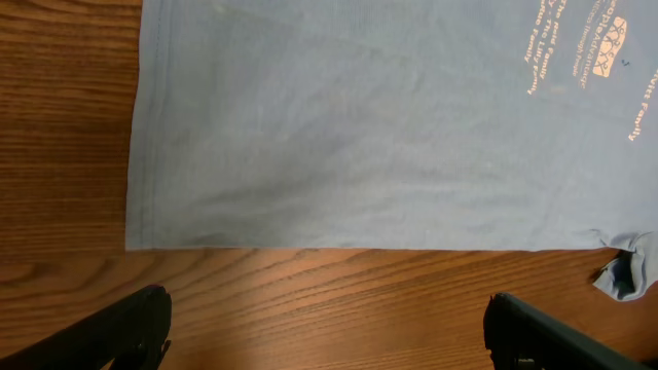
The gap from the gripper tips to the cloth at pixel (360,123) is around fifteen centimetres.
